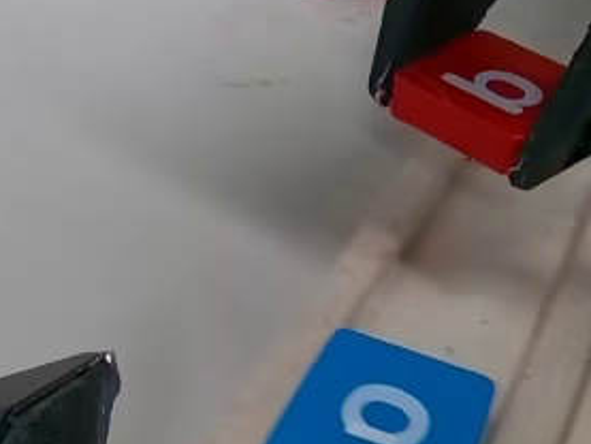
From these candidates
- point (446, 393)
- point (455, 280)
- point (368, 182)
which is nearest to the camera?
point (446, 393)

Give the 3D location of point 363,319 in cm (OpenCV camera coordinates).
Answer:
(1.2, 1.7, 14.8)

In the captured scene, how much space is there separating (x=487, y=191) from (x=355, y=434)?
0.074 metres

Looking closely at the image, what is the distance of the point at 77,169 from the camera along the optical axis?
0.186 metres

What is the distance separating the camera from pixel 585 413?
12.9 centimetres

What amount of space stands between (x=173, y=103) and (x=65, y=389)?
0.127 m

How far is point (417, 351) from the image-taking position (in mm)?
144

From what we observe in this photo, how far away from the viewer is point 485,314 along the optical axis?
15.0 cm

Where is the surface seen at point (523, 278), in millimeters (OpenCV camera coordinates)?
(43, 11, 157)

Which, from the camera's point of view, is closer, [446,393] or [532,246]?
[446,393]

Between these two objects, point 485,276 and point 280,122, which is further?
point 280,122

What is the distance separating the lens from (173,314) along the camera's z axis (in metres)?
0.153

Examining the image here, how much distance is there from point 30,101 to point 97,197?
42mm

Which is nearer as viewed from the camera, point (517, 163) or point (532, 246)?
point (517, 163)

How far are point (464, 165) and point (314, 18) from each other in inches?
3.05

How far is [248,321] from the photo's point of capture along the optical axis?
0.152 m

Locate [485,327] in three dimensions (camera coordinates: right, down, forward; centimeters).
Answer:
(3.4, 1.9, 14.7)

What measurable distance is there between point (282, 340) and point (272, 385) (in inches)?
0.47

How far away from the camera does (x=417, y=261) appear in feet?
0.528

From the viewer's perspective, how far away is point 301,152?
0.627 ft

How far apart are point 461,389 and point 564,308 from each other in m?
0.035

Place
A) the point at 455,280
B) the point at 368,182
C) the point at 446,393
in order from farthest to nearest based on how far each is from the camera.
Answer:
the point at 368,182
the point at 455,280
the point at 446,393

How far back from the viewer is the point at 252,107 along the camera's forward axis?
0.673 ft
